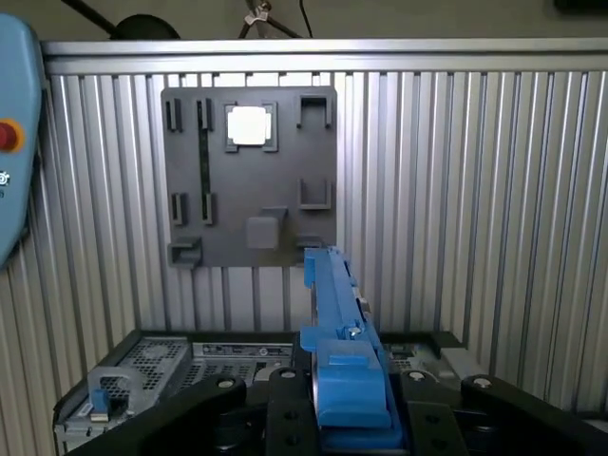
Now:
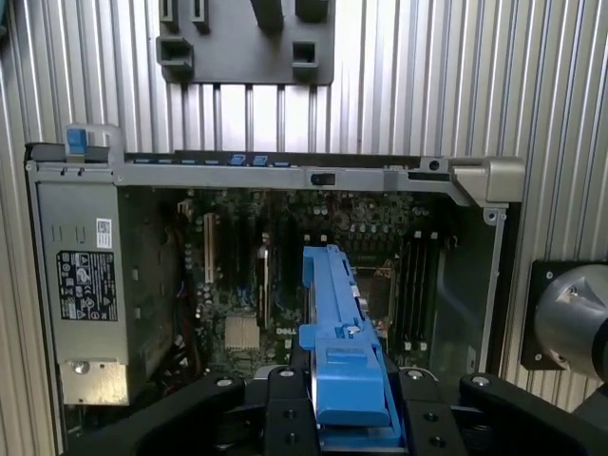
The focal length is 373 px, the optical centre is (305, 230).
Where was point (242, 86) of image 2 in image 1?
[249, 268]
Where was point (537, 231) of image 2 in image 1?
[532, 382]
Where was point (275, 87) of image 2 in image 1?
[280, 268]
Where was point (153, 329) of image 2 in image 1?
out of view
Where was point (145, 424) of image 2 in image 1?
on the gripper
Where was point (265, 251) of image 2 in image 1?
hidden
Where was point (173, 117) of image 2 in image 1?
[184, 296]
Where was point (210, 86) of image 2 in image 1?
[218, 268]
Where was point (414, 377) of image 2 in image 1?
on the gripper
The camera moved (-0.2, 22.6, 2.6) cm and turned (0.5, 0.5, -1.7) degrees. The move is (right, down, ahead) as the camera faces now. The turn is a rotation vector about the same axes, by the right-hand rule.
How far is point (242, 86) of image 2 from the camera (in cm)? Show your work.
In image 1: (249, 268)
Lens distortion: small
Corrected for the turn = (249, 268) rotated by (-0.5, -0.5, 1.7) degrees = (244, 270)
Disparity in y = 270 - 86 = 184 px
Pixels from centre = 270 - 230 = 40 px
Depth = (focal length · move down - pixels from centre · move ahead) / disparity = (373 · 22.6 - 40 · 2.6) / 184 = (8429.8 - 104) / 184 = 8325.8 / 184 = 45.2 cm
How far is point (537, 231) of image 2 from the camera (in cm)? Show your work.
In image 1: (532, 382)
Lens distortion: small
Corrected for the turn = (532, 382) rotated by (-0.5, -0.5, 1.7) degrees = (524, 392)
Disparity in y = 392 - 231 = 161 px
Pixels from centre = 392 - 230 = 162 px
Depth = (focal length · move down - pixels from centre · move ahead) / disparity = (373 · 22.6 - 162 · 2.6) / 161 = (8429.8 - 421.2) / 161 = 8008.6 / 161 = 49.7 cm
